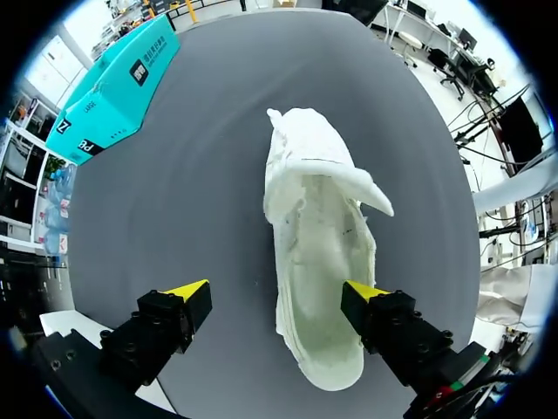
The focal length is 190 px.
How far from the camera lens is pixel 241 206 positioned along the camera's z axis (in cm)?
23.0

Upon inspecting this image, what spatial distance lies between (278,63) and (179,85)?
22.0 cm

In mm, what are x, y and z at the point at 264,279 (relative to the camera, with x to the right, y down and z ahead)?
(-15, 79, 211)

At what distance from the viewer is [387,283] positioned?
203 mm

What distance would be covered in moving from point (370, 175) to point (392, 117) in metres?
0.146

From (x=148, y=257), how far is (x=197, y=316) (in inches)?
8.07

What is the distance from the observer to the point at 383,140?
0.243m

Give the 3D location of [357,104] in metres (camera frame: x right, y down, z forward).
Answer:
(0.139, -0.191, 0.258)

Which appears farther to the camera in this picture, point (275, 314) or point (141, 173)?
point (141, 173)

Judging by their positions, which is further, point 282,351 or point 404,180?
point 404,180

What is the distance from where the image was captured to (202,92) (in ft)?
0.905

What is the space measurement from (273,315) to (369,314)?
159 millimetres

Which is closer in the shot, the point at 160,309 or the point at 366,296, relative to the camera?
the point at 160,309

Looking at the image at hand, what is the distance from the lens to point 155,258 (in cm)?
21.9

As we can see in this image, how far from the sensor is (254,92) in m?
0.268

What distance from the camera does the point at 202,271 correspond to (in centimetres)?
21.5

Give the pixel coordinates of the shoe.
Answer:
(318, 262)

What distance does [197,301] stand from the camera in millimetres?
82
